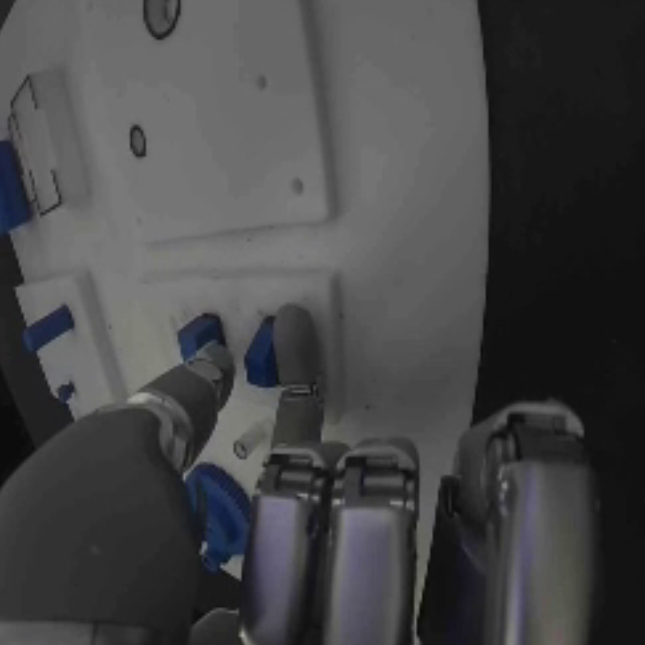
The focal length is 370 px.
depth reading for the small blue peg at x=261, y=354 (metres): 0.137
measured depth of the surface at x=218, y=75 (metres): 0.120
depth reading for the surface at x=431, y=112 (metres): 0.105
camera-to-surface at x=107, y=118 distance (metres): 0.151
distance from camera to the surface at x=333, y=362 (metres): 0.141
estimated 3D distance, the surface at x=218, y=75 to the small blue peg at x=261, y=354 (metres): 0.086
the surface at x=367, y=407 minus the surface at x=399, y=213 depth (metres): 0.030
